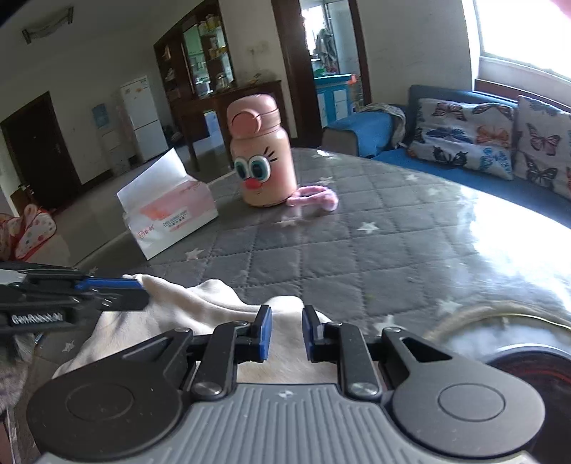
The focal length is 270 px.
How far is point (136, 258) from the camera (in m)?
0.334
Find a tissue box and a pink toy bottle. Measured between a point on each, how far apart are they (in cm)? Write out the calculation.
Tissue box: at (165, 203), depth ≈ 32.0 cm
Pink toy bottle: at (260, 149), depth ≈ 32.1 cm
Offset in the image plane ≈ 14.3 cm
Depth offset = 32.1 - 32.0 = 0.1 cm
Distance = √(offset in the image plane² + depth offset²) = √(14.3² + 0.1²) = 14.3 cm
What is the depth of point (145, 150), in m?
3.692
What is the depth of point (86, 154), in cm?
336.4
